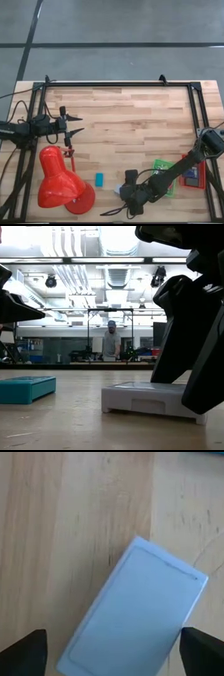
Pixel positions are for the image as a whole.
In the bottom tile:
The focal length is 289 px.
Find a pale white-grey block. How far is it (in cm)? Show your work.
Pixel: (134, 625)
Edge pixels: (93, 603), (171, 646)
Apparent size = sqrt((171 - 93)^2 + (646 - 603)^2) = 89 px
Real size: about 3.4 cm
Depth = focal length * real size / apparent size = 289 * 3.4 / 89 = 11.0 cm
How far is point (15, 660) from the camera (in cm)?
7.9
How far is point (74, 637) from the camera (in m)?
0.11
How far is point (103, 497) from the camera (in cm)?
13.5
